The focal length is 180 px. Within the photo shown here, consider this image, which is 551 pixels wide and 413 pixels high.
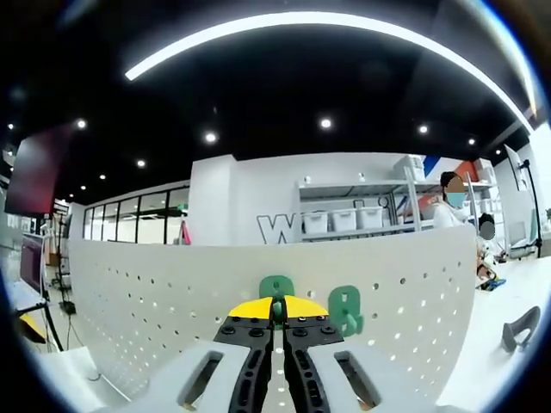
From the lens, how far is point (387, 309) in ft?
0.369

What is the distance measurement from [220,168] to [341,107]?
1996mm

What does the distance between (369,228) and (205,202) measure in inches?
87.18

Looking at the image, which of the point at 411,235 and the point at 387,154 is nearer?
the point at 411,235

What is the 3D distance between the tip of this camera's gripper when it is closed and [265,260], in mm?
29

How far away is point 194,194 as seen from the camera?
2.580m

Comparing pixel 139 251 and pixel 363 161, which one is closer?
pixel 139 251

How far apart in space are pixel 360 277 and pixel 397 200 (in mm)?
2896

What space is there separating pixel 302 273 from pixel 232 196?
8.561 ft

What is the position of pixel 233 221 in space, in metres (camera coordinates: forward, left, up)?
(2.589, 0.644, -0.123)

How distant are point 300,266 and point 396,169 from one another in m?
2.953

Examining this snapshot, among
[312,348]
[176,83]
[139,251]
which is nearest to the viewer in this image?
[312,348]

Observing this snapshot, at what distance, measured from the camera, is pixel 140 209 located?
359.8 cm

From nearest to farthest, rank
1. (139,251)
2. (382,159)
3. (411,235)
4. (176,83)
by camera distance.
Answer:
(411,235)
(139,251)
(176,83)
(382,159)

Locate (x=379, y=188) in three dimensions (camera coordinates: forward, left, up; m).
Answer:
(2.152, -1.346, 0.323)

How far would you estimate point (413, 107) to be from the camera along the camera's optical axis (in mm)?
1812

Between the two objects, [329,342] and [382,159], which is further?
[382,159]

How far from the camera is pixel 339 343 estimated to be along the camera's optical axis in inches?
2.39

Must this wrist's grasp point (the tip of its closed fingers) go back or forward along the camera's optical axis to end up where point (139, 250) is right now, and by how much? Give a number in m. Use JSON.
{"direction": "forward", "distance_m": 0.025}

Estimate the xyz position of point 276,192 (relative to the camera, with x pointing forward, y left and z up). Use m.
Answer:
(2.691, 0.021, 0.308)

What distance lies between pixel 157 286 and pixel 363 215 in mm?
2050

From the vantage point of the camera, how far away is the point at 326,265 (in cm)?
12.7

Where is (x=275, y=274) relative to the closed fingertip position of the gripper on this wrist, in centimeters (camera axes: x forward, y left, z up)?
(0.3, 1.3, 1.0)

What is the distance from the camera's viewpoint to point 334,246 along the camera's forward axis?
5.07 inches

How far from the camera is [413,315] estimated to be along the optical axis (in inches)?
4.19

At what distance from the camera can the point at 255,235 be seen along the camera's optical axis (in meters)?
2.604

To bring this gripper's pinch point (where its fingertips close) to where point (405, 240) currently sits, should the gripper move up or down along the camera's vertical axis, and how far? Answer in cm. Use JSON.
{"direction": "up", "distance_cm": 3.3}
